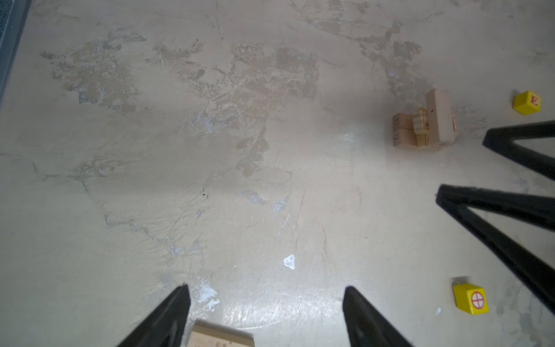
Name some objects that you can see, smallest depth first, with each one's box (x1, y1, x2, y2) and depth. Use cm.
- cardboard box: [426, 89, 455, 147]; 26.2 cm
- yellow cube: [453, 284, 489, 315]; 26.7 cm
- cardboard box: [413, 108, 429, 135]; 28.2 cm
- cardboard box: [415, 134, 430, 148]; 29.4 cm
- cardboard box: [393, 128, 417, 149]; 30.5 cm
- cardboard box: [393, 113, 413, 131]; 31.0 cm

